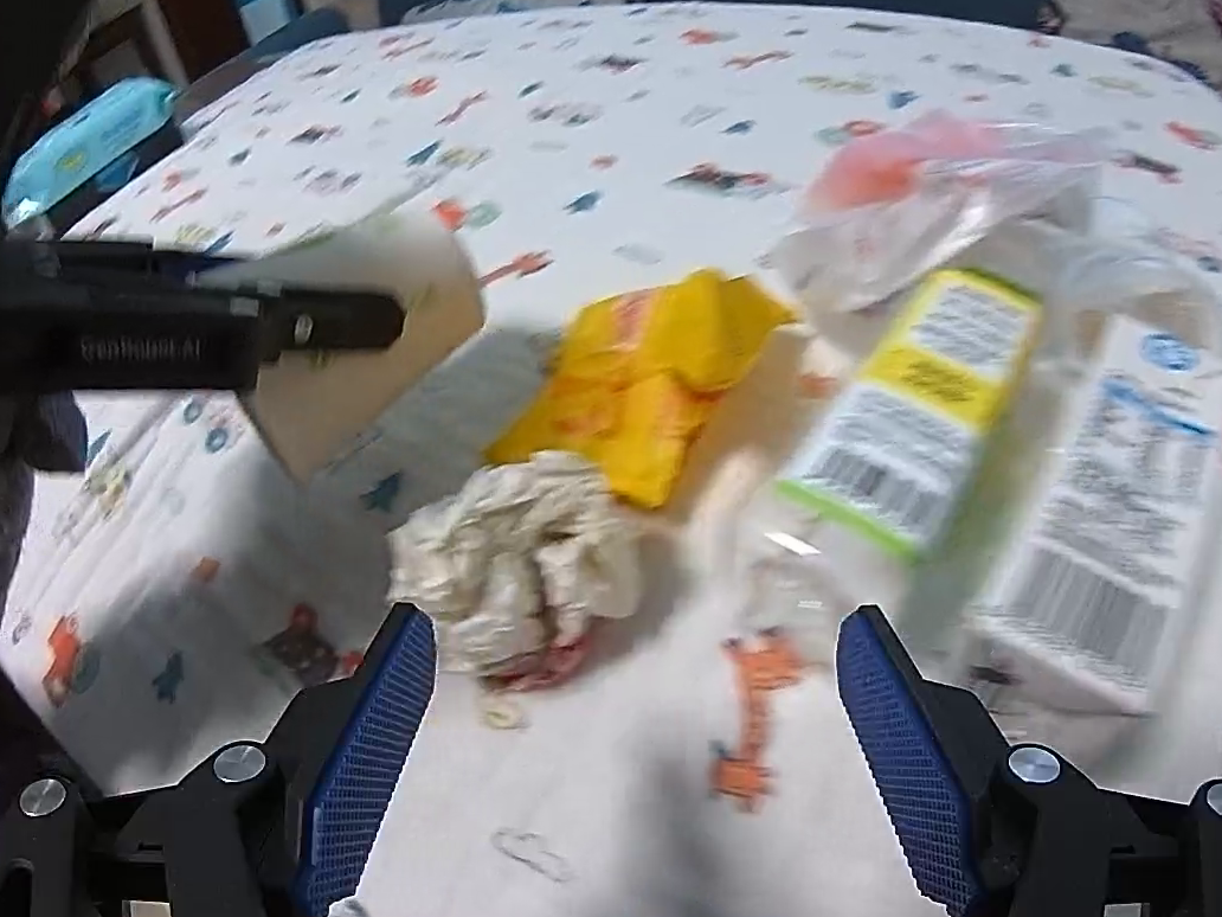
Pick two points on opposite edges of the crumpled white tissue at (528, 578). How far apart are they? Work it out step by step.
Actual size ~ 4.8 cm
Opposite edges: (462, 488), (579, 647)
Apparent size = sqrt((579 - 462)**2 + (647 - 488)**2) = 197 px
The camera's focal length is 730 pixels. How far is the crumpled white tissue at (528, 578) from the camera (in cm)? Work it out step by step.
Depth = focal length * actual size / apparent size = 730 * 4.8 / 197 = 17.8 cm
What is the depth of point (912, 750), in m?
0.084
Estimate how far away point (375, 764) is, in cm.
8.6
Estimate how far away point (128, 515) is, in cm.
26.1
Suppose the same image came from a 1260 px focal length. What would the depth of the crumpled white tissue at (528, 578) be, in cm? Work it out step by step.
Depth = focal length * actual size / apparent size = 1260 * 4.8 / 197 = 30.7 cm
